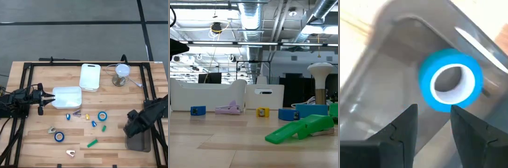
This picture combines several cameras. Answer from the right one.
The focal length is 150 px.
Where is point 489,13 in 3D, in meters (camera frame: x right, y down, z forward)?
(0.065, -0.070, 0.153)

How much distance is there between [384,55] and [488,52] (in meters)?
0.114

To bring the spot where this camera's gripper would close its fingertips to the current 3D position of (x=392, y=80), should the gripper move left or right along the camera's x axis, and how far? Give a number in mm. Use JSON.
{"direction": "left", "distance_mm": 45}

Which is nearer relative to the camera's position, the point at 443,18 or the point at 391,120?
the point at 443,18

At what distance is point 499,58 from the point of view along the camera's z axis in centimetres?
17.5

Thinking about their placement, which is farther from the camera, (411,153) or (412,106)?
(412,106)

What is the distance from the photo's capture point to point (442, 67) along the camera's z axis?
14.0 cm

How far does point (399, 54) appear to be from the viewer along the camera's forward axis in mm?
161

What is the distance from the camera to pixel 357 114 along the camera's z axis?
186mm

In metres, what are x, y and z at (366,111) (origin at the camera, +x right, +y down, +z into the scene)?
(-0.071, 0.034, 0.186)

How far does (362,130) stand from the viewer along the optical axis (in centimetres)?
19.7

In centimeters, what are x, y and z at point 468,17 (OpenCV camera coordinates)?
(4.4, -6.6, 15.3)

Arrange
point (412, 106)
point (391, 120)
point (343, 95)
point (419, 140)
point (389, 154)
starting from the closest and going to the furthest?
point (389, 154)
point (412, 106)
point (343, 95)
point (391, 120)
point (419, 140)

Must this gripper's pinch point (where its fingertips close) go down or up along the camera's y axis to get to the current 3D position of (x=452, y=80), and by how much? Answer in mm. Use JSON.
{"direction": "up", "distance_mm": 23}

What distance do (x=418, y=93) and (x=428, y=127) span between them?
5.5 centimetres

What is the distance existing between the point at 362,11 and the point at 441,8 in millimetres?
75

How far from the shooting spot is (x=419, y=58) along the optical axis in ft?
0.541

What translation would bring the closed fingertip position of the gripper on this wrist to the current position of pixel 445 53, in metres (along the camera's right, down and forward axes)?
(0.012, -0.048, 0.037)

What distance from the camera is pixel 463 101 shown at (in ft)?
0.523

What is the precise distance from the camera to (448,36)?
15.9 centimetres

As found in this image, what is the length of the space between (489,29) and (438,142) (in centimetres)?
15.9

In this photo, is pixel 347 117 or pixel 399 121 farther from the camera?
pixel 347 117

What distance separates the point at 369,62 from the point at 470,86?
10.9 centimetres

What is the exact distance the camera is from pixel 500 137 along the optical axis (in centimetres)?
6.2

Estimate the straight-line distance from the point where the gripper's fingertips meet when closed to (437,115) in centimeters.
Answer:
9.3

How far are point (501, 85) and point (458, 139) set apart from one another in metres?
0.131

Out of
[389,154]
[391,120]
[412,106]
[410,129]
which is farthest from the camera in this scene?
[391,120]
